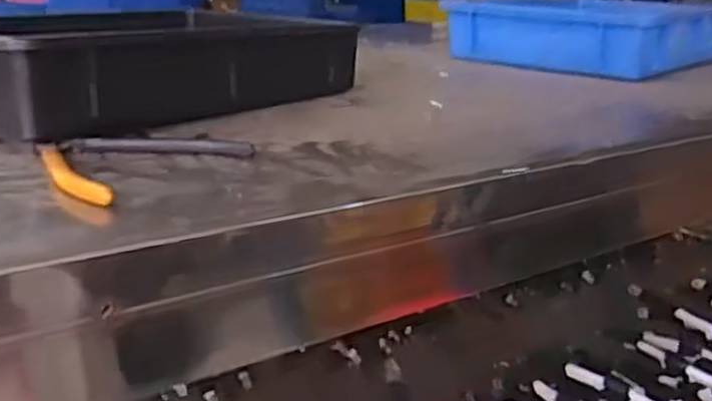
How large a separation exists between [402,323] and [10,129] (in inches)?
27.52

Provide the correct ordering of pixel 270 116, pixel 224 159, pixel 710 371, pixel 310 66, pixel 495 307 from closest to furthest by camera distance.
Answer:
pixel 224 159
pixel 270 116
pixel 310 66
pixel 710 371
pixel 495 307

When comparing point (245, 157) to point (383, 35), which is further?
point (383, 35)

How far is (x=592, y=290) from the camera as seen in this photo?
127.7cm

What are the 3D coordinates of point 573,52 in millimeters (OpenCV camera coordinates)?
(252, -172, 879)

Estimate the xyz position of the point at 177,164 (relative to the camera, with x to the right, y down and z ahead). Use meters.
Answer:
(-0.107, -0.022, 0.469)

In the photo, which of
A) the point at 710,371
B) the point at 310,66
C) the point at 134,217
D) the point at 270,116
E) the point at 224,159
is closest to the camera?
the point at 134,217

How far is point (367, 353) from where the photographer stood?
3.356 feet

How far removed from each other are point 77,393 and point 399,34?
0.850m

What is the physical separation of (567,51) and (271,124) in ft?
1.489

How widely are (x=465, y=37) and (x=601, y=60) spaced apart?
18.6 cm

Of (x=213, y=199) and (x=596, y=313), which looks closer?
(x=213, y=199)

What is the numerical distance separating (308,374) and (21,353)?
0.494m

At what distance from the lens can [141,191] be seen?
41.5 cm

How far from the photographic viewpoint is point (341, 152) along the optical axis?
506mm

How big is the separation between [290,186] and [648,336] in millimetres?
713

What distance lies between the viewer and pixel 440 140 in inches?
20.62

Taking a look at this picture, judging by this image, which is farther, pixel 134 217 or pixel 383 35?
pixel 383 35

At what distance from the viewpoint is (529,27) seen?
2.994 ft

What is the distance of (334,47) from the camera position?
0.681 m

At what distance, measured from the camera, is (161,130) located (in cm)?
54.7

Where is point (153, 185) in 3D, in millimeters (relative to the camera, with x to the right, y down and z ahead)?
(-111, -8, 428)

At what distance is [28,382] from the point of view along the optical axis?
0.589 meters
